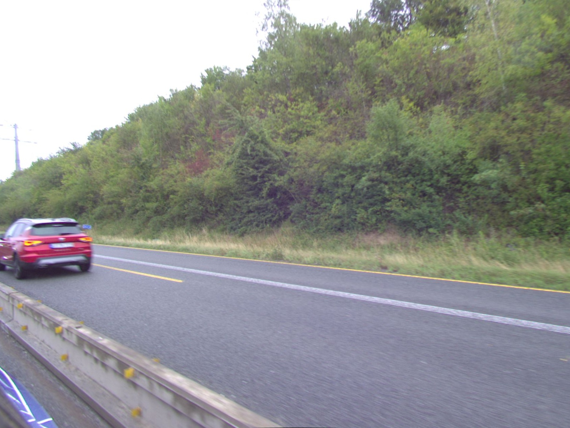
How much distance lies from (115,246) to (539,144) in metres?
11.7

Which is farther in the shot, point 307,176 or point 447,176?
point 307,176

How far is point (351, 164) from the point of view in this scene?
47.6 ft

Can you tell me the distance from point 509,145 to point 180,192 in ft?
56.5

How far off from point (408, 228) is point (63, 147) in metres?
62.8

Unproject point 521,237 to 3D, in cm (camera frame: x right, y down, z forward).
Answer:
(672, 64, 984)

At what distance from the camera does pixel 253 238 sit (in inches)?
668

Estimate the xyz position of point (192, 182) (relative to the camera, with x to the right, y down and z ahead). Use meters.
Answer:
(-5.47, -1.80, 21.24)

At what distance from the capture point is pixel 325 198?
49.4 feet

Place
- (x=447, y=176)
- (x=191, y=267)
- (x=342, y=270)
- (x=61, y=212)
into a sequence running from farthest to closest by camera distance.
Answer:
(x=61, y=212), (x=447, y=176), (x=191, y=267), (x=342, y=270)

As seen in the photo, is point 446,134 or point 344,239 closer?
point 446,134

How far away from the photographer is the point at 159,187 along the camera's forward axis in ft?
82.1

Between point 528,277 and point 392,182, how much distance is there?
6.19 meters

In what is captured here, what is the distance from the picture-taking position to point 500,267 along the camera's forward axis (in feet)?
26.2

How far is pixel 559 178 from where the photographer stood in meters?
9.72

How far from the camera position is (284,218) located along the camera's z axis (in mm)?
17909

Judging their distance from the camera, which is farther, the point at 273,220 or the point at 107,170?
the point at 107,170

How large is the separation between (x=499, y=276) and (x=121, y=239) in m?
8.57

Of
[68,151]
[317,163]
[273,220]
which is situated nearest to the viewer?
[317,163]

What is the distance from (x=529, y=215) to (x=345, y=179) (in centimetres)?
646

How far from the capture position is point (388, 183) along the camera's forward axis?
13.2 metres

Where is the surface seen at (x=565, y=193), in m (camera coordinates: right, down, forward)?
(7.78, -0.54, 9.55)

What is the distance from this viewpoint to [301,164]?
18.0 meters
